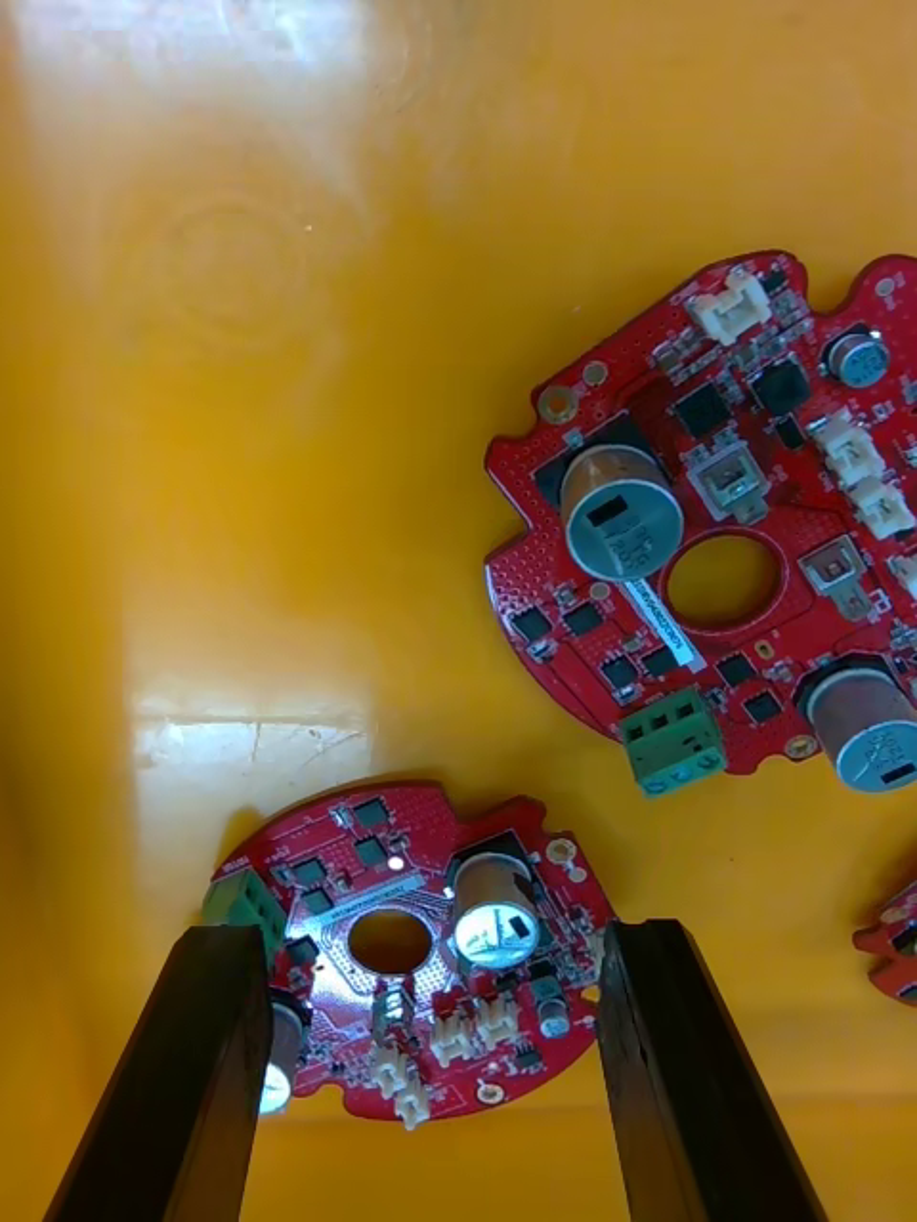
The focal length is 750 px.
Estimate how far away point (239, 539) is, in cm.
12.5
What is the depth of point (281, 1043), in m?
0.162
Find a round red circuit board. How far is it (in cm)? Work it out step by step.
Location: (411, 955)
Edges: (289, 996), (596, 880)
Size in pixels = sqrt((596 - 289)^2 + (996 - 880)^2) = 328 px
Actual size ≈ 7.3 cm
Distance from the camera = focal length * actual size / size in pixels = 750 * 7.3 / 328 = 16.7 cm
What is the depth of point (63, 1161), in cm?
17.3
